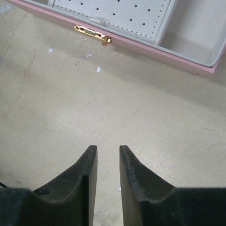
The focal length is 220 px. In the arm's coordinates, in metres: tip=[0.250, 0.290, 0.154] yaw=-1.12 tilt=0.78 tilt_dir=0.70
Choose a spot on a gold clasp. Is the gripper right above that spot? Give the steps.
Gold clasp: at (93, 34)
Spot straight below the gripper: (135, 122)
Gap right in the image ≈ -0.031 m
Gap up in the image ≈ 0.092 m
Image right, in the arm's axes = (cos(yaw), sin(yaw)) = (cos(-1.12), sin(-1.12)) = (0.436, -0.900)
Image up, in the arm's axes = (-sin(yaw), cos(yaw)) = (0.900, 0.436)
Move = gap right · image right + gap up · image up = -0.031 · (0.436, -0.900) + 0.092 · (0.900, 0.436) = (0.069, 0.068) m
Target = tip + move = (0.250, 0.290) + (0.069, 0.068) = (0.319, 0.358) m
Distance to move = √(0.069² + 0.068²) = 0.097 m
Lined up (within 0.02 m)? 0.097 ≥ 0.02, so no
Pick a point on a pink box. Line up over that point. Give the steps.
Pink box: at (196, 64)
Spot straight below the gripper: (135, 122)
Gap right in the image ≈ 0.061 m
Gap up in the image ≈ 0.060 m
Image right, in the arm's axes = (cos(yaw), sin(yaw)) = (cos(-1.12), sin(-1.12)) = (0.436, -0.900)
Image up, in the arm's axes = (-sin(yaw), cos(yaw)) = (0.900, 0.436)
Move = gap right · image right + gap up · image up = 0.061 · (0.436, -0.900) + 0.060 · (0.900, 0.436) = (0.081, -0.029) m
Target = tip + move = (0.250, 0.290) + (0.081, -0.029) = (0.331, 0.261) m
Distance to move = √(0.081² + (-0.029)²) = 0.086 m
Lined up to begin with (within 0.02 m)? 0.086 ≥ 0.02, so no
